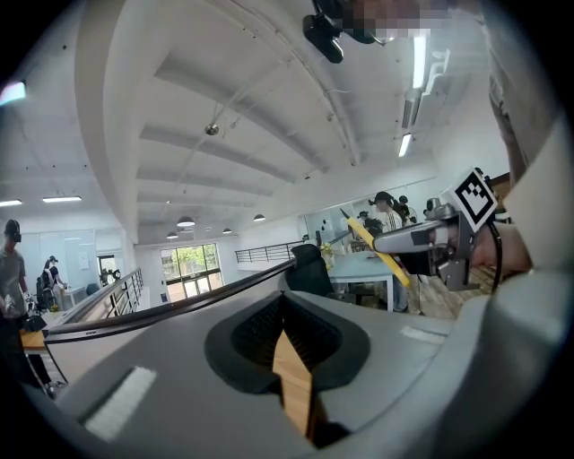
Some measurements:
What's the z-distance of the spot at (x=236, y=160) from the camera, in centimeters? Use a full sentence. In this image, the depth of the spot at (x=236, y=160) is roughly 348.2 cm.
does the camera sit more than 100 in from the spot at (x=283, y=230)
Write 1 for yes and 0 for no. 1
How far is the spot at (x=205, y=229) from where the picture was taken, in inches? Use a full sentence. Along the camera's viewing axis, the spot at (x=205, y=229) is 249.1 in out.
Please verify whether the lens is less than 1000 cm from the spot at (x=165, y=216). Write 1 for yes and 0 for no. 1
